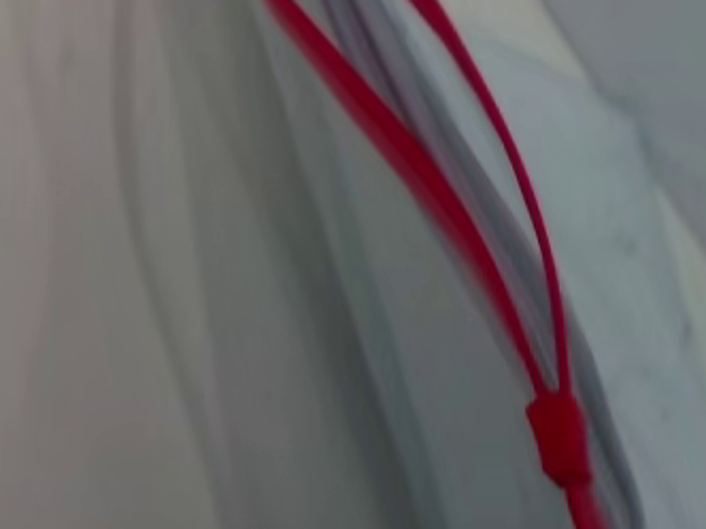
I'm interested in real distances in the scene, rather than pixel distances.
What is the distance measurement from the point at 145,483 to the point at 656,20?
263 mm

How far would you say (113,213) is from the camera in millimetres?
295

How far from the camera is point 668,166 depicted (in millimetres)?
451

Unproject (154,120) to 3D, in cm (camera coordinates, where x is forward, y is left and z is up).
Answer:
(31.8, 4.9, 3.6)

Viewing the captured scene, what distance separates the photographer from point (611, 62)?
45.7cm

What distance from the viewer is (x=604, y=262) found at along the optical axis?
414 millimetres

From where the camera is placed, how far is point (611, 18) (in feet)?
1.487

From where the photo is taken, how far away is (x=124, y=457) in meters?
0.265

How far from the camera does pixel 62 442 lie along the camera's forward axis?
0.258 meters

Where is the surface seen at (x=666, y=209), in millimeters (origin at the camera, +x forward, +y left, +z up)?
(451, -110, 19)

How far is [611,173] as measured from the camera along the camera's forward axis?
44.3 cm

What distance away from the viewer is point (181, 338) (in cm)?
28.9

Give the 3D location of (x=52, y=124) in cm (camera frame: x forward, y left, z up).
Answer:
(29.7, 7.0, 3.2)
